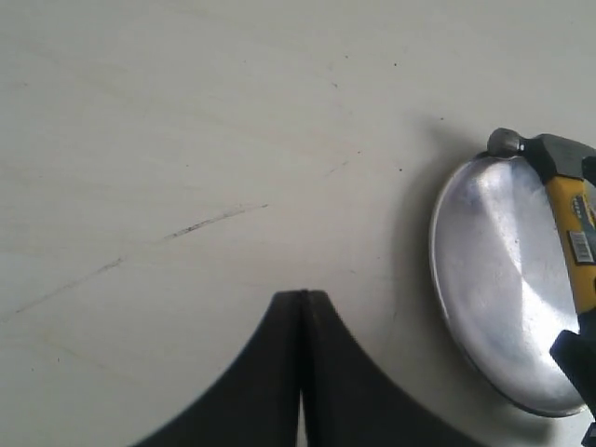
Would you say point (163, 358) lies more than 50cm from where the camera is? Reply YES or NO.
NO.
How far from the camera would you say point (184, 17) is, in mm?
298mm.
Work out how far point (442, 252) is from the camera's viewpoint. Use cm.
33cm.
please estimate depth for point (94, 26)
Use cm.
27cm.
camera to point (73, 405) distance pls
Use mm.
221mm.
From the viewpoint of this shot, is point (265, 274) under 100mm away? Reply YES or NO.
NO.
